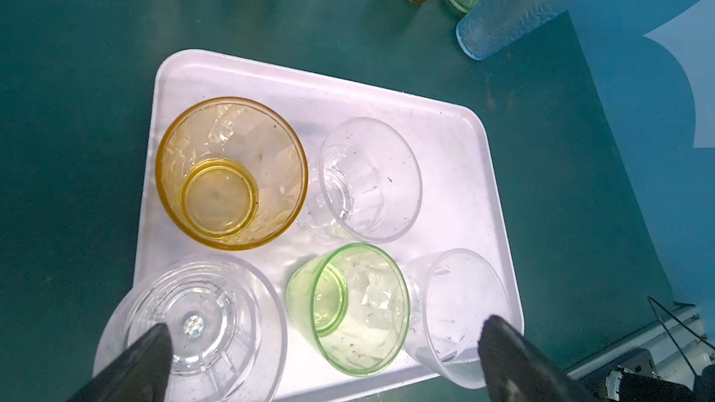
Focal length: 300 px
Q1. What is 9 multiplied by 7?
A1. 9 multiplied by 7 is 63.

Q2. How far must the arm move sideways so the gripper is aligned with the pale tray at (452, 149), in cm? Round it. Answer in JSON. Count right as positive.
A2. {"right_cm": 16}

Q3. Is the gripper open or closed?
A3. It is open

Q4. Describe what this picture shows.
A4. Several see-through cups, some clear and some tinted, sit on a white tray on a dark green surface, with two dark gripper fingers at the bottom edge.

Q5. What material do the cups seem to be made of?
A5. Clear plastic or glass

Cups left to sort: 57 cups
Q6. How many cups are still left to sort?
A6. There are 57 cups left to sort.

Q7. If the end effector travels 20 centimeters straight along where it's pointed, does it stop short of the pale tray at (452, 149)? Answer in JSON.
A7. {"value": true}

